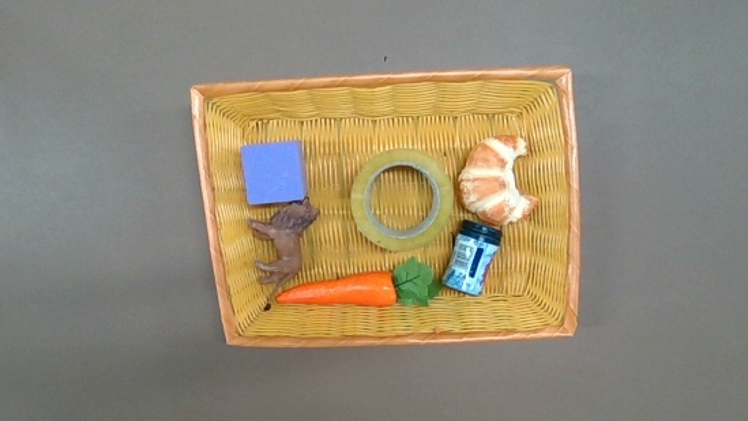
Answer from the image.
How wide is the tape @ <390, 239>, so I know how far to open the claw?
Approximately 10.9 centimeters
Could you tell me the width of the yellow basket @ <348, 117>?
Approximately 39.5 centimeters
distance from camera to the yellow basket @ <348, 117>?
Approximately 59.6 centimeters
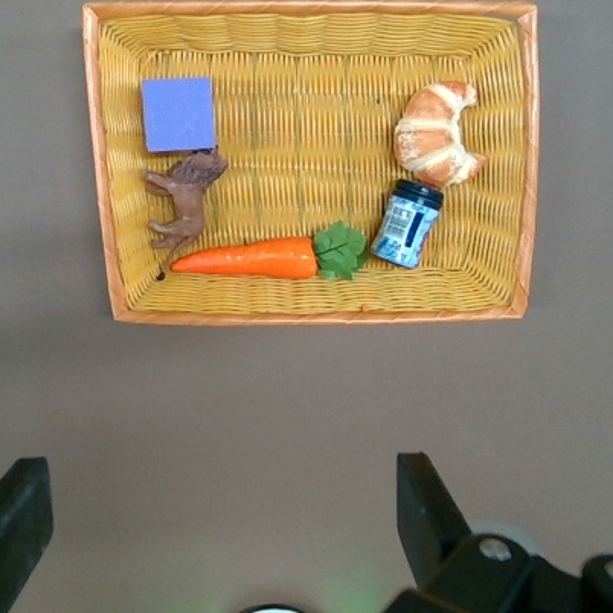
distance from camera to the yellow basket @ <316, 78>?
Approximately 56.8 centimeters
